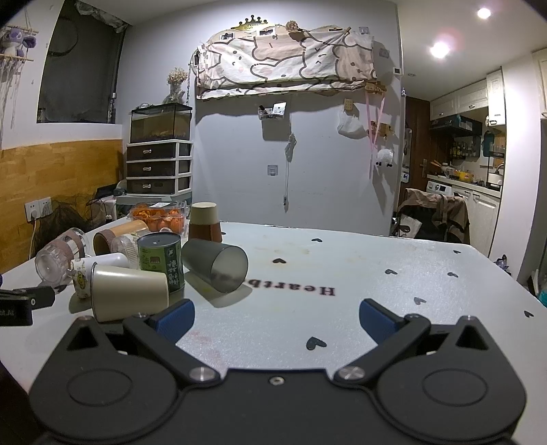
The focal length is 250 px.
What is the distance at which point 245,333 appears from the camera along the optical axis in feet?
1.005

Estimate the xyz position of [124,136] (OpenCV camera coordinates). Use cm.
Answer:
(-102.9, -67.0, 136.3)

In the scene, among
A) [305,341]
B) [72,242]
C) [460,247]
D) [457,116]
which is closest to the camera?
[305,341]

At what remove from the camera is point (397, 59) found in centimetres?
100.4

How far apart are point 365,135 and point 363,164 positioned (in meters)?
0.154

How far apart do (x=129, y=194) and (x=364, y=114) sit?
1.315 metres

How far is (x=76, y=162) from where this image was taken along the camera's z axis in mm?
1017

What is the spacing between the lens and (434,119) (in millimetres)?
2676

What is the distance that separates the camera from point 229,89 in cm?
116.9

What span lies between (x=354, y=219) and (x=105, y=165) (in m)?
1.520

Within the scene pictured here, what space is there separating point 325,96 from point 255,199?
676 mm

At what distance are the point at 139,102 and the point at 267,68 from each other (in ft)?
2.803

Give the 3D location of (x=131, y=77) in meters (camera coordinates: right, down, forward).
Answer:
(-0.993, -1.073, 1.236)

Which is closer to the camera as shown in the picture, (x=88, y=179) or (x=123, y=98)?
(x=88, y=179)

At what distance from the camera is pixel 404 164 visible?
10.087 ft

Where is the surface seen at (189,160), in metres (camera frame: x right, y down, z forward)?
(-0.503, -0.434, 1.320)

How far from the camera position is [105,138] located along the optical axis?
47.78 inches

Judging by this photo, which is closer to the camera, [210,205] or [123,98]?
[210,205]

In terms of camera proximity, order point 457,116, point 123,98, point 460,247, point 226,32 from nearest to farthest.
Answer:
point 460,247
point 226,32
point 123,98
point 457,116

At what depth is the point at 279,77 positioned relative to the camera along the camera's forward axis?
3.660ft

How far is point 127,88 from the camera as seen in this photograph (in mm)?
1261

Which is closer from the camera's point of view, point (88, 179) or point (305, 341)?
point (305, 341)

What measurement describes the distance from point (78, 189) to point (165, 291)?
49.74 inches
